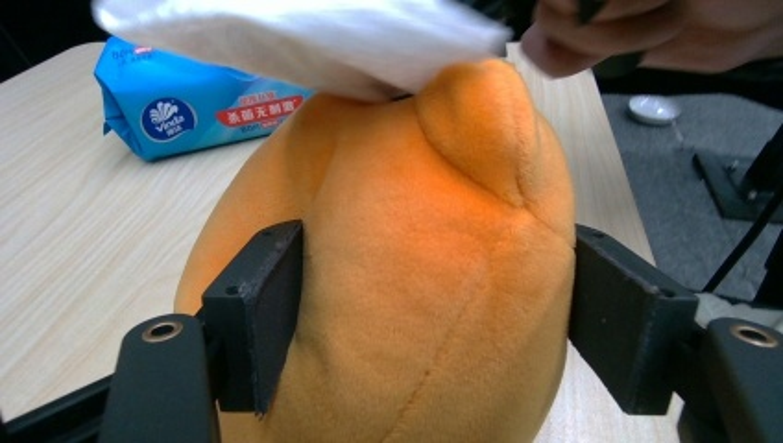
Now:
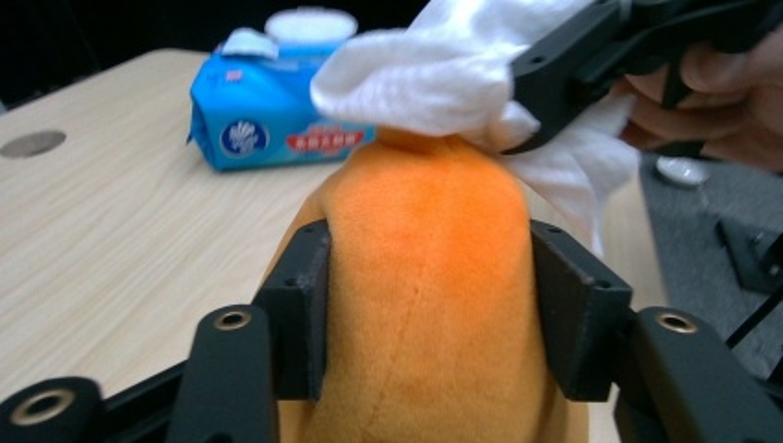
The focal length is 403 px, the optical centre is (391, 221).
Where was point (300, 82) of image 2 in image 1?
hidden
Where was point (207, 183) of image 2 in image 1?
[137, 175]
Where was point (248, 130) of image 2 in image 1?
[170, 110]
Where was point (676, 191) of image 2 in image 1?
[650, 130]
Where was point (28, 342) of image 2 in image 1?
out of view
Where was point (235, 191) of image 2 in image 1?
[168, 179]
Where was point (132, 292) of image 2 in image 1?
[52, 305]
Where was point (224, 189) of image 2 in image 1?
[156, 179]
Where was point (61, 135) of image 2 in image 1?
out of view
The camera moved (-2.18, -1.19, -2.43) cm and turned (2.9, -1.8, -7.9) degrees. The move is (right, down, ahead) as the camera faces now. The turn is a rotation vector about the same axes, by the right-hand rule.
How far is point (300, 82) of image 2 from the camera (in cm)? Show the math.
In image 1: hidden, so can't triangulate
Depth by eye ≈ 30.4 cm
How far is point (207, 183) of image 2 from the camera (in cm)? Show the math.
In image 1: (137, 175)
Lens distortion: small
Without the rotation = (137, 175) rotated by (-2.9, 1.8, 7.9) degrees = (163, 163)
Disparity in x = 163 − 207 = -44 px
Pixels from centre = 163 − 391 = -228 px
Depth = (focal length × move right − pixels from centre × move ahead) / disparity = (403 × (-2.18) − (-228) × (-2.43)) / (-44) = (-878.54 − 554.04) / (-44) = -1432.58 / (-44) = 32.6 cm
